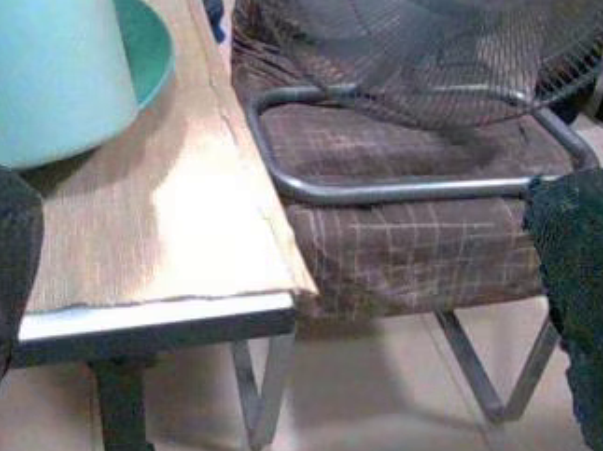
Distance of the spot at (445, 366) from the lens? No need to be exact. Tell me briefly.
111 cm or so.
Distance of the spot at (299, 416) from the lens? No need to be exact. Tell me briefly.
102 cm or so.
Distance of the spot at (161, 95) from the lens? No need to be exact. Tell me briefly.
40 cm or so.
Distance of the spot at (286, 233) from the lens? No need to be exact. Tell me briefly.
34 cm or so.
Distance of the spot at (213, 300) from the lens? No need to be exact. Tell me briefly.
30 cm or so.
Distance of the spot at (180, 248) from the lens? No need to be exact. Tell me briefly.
32 cm or so.
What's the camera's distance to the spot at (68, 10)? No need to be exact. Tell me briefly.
Somewhere near 27 cm.
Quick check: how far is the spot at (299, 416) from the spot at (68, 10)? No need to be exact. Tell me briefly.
82 cm
